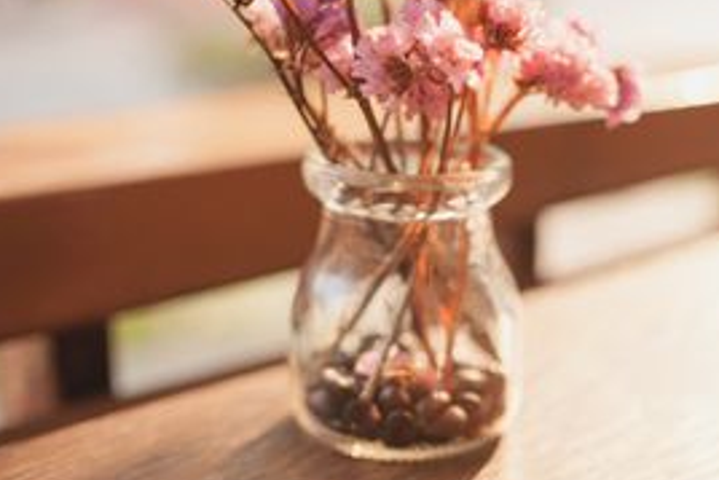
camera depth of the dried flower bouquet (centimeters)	51.3
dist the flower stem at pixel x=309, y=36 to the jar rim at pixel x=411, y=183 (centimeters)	4.6
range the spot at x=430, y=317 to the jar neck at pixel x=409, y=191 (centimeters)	4.2
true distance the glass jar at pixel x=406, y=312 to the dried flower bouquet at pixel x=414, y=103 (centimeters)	6.7
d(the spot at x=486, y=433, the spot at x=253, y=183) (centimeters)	16.0
